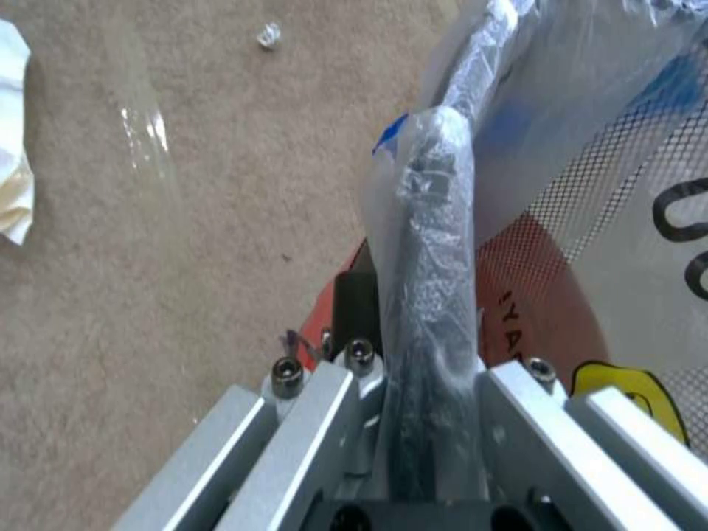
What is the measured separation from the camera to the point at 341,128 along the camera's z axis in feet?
1.719

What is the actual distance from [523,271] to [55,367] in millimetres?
410

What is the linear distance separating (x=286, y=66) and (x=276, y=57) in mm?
18

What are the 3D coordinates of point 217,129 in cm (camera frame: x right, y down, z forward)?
(-17.6, -13.1, 46.3)

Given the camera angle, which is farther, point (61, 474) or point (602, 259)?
point (61, 474)

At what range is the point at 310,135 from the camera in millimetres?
504

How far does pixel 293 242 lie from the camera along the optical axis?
0.450m

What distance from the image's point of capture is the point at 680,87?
151mm

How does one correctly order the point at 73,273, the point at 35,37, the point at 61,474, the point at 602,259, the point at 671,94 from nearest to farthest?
the point at 671,94
the point at 602,259
the point at 61,474
the point at 73,273
the point at 35,37

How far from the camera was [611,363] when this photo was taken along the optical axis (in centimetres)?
19.7

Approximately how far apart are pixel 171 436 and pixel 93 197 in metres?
0.216

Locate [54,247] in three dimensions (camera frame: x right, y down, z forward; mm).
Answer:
(-308, -14, 368)

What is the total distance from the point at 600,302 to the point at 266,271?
1.092 ft

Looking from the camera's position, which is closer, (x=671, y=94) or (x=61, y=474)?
(x=671, y=94)

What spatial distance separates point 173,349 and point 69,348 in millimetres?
92

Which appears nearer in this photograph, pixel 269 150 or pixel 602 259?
pixel 602 259

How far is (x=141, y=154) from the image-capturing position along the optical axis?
0.424 meters

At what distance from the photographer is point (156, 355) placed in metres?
0.368

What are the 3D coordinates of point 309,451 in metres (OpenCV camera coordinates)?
(-0.009, 0.027, 0.070)

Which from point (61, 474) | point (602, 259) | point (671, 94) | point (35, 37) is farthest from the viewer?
point (35, 37)

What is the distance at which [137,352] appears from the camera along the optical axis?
14.32 inches

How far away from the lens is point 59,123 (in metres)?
0.406

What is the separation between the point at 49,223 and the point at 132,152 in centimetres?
10.0
